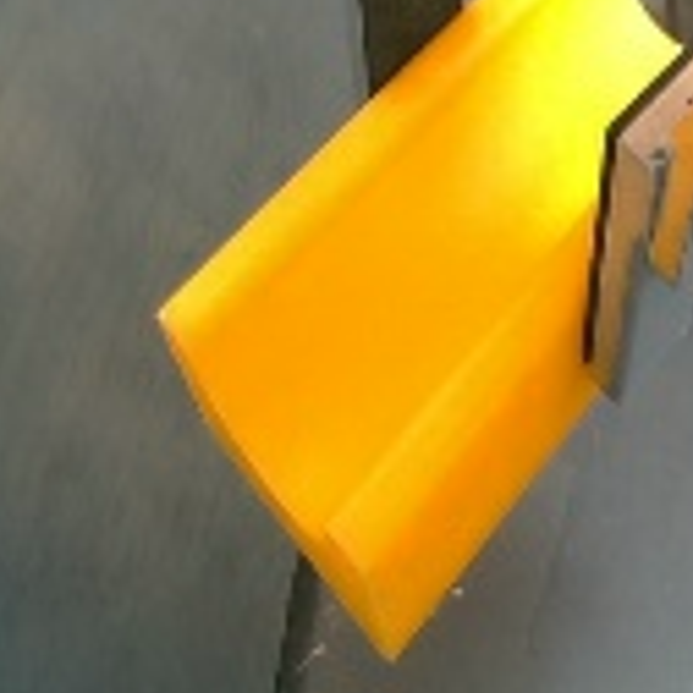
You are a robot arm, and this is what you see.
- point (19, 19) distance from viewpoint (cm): 26.1
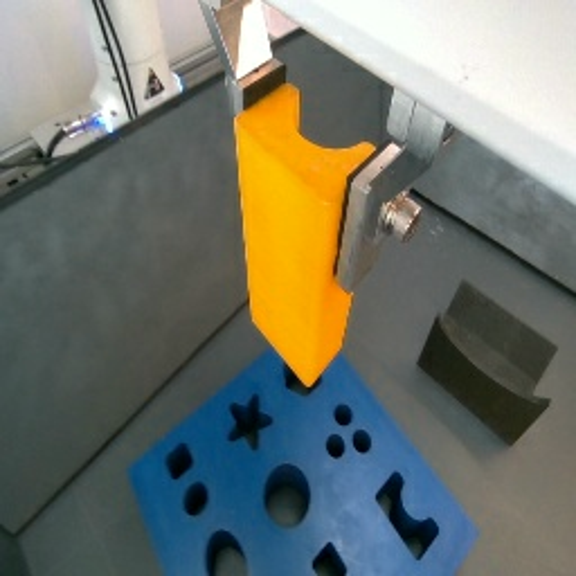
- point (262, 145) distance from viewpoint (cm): 12.7
